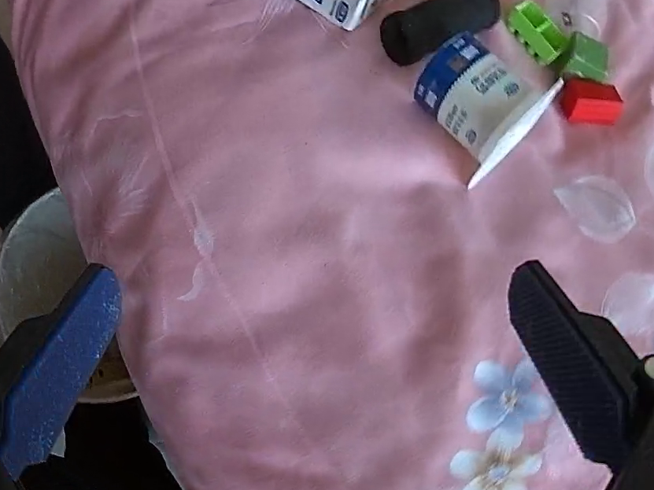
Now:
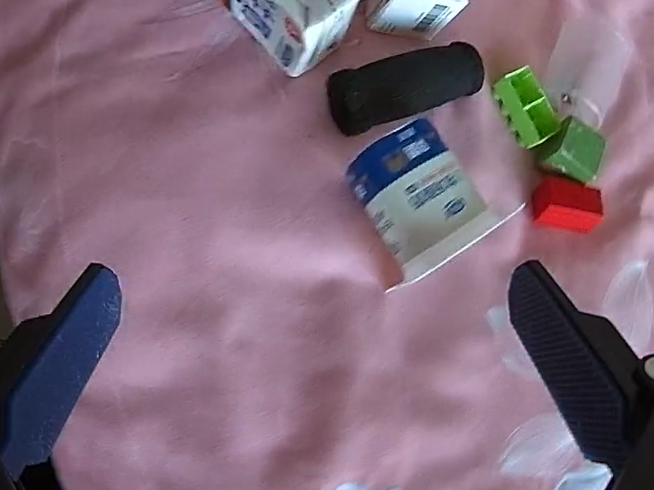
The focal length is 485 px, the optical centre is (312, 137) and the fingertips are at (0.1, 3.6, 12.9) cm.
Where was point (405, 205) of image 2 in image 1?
[474, 91]
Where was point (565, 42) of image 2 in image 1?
out of view
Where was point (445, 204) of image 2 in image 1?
[504, 87]
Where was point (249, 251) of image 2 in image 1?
[348, 166]
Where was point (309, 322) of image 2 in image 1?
[412, 219]
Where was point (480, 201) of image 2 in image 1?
[529, 85]
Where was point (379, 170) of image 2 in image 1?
[445, 72]
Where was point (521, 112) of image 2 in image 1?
[535, 35]
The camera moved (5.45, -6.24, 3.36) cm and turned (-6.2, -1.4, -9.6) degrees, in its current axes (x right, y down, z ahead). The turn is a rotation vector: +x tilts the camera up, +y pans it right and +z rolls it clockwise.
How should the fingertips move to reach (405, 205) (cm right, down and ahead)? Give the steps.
Same point in image 1: (474, 91)
Lens distortion: small
Without the rotation = (474, 91) rotated by (6.2, 1.4, 9.6) degrees = (499, 66)
Disparity in y = 66 - 205 = -139 px
Pixels from centre = 66 - 137 = -71 px
Depth = (focal length * move down - pixels from centre * move ahead) / disparity = (485 * (-6.24) - (-71) * 3.36) / (-139) = (-3026.4 - (-238.56)) / (-139) = -2787.84 / (-139) = 20.1 cm
Right of the camera = (x - centre x) * depth / focal length = (405 - 312) * 20.1 / 485 = 3.9 cm
Down from the camera = (y - centre y) * depth / focal length = (205 - 137) * 20.1 / 485 = 2.8 cm
From the fingertips = (right, down, depth) - fingertips = (3.9, 2.8, 20.1) - (0.1, 3.6, 12.9) = (3.8, -0.8, 7.2) cm
Is that point where the fingertips would close? no
